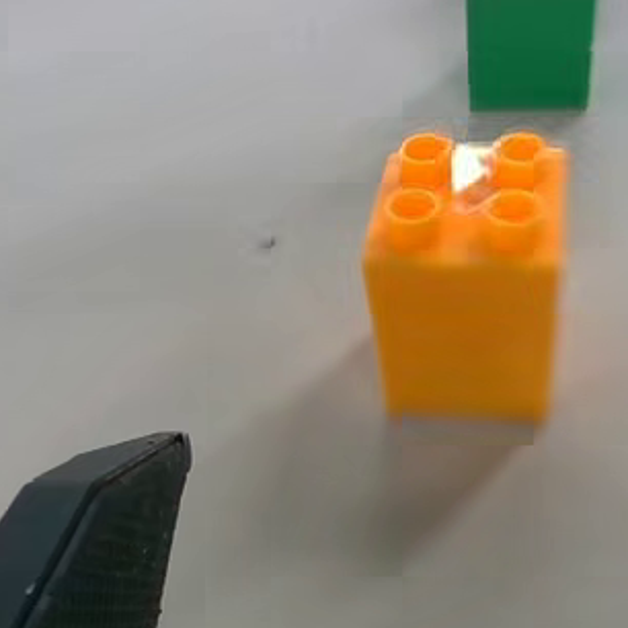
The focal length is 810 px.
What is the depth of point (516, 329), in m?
0.142
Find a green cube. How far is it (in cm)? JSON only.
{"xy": [532, 1], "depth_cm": 21.0}
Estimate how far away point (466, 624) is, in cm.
13.0
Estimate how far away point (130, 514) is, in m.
0.081
